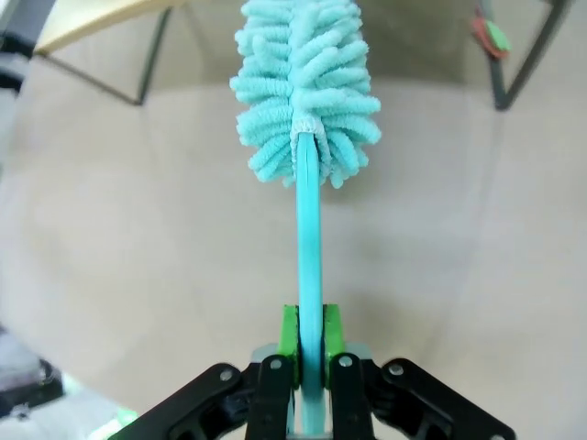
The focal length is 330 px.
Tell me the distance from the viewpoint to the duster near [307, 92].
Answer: Looks like 12.6 centimeters.
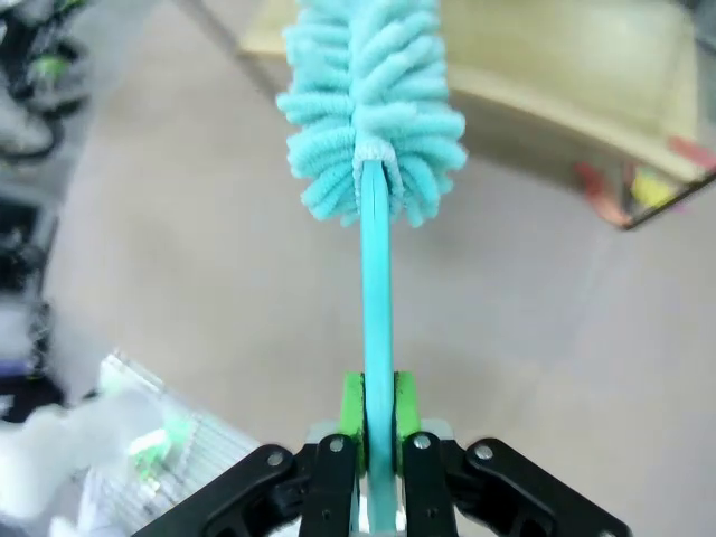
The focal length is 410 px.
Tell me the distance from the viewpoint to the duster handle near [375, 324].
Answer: Looks like 12.5 centimeters.
